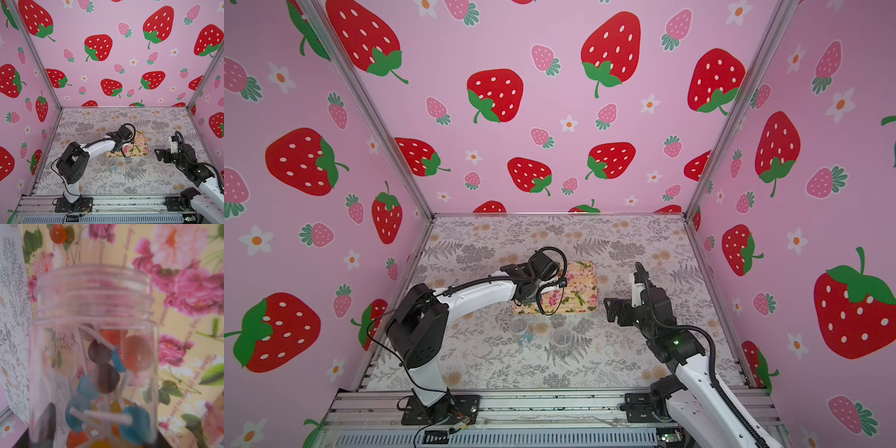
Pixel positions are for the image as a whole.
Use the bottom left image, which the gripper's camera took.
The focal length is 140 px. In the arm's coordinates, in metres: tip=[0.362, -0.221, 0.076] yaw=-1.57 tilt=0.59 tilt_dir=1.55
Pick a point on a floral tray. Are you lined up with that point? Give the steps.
Floral tray: at (222, 349)
Spot straight below the gripper: (126, 358)
Error right in the picture ≈ 0.064 m
Error up in the picture ≈ 0.034 m
Picture right, in the arm's axes = (cos(yaw), sin(yaw)) = (cos(-1.57), sin(-1.57)) = (0.001, -1.000)
Picture up, in the arm's axes = (-sin(yaw), cos(yaw)) = (1.000, 0.001)
Move = error right · picture right + error up · picture up = 0.064 · (0.001, -1.000) + 0.034 · (1.000, 0.001) = (0.034, -0.064) m
Target = tip + move = (0.362, -0.221) + (0.034, -0.064) = (0.396, -0.285) m
Distance to move = √(0.034² + (-0.064)²) = 0.072 m
Lined up (within 0.02 m)? 0.072 ≥ 0.02, so no
